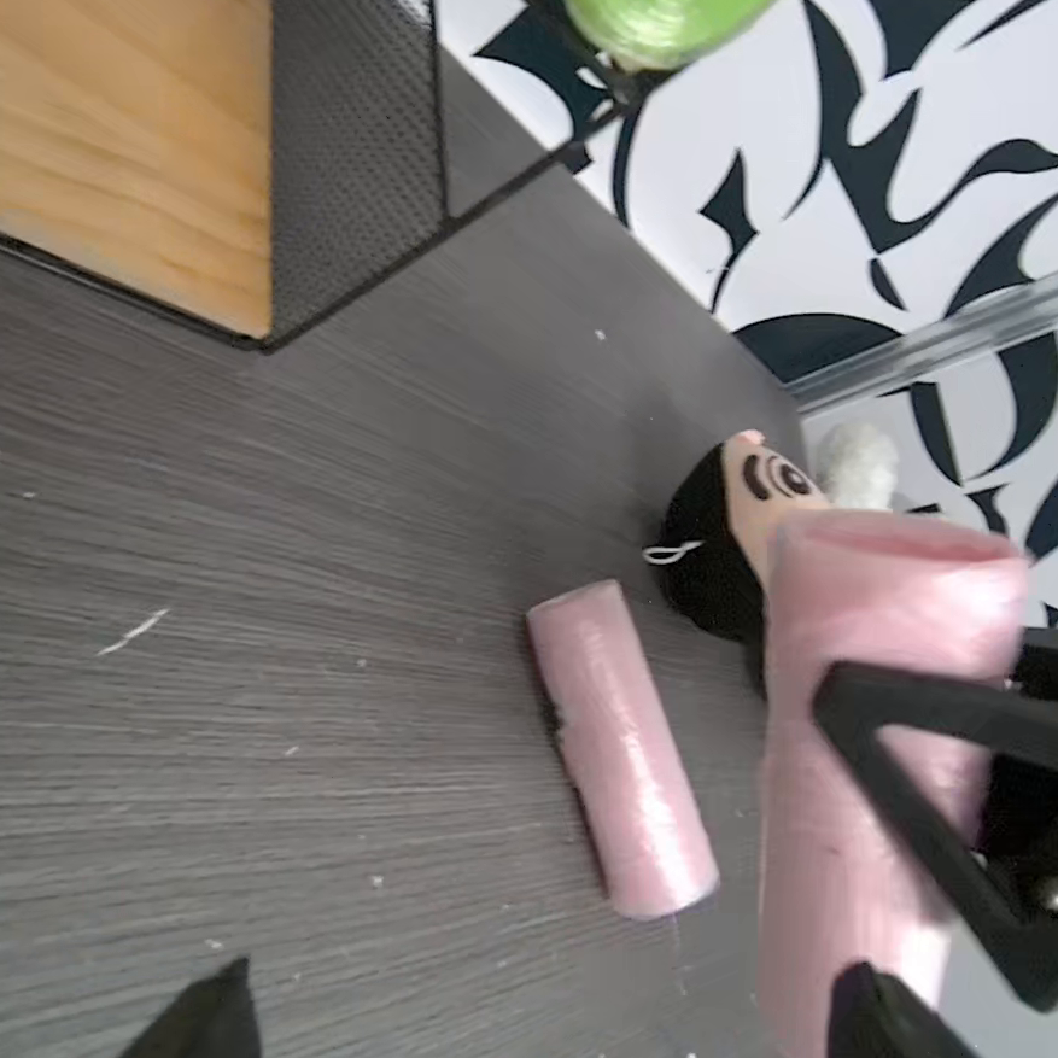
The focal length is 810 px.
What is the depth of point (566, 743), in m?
0.363
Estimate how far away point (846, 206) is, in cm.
66.4
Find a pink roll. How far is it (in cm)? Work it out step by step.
Pixel: (623, 763)
Opposite edges: (568, 593), (673, 912)
Apparent size = sqrt((673 - 568)^2 + (912 - 593)^2) = 336 px
Physical size: about 14.1 cm
Distance = focal length * physical size / apparent size = 810 * 14.1 / 336 = 34.0 cm
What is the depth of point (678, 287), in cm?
65.1
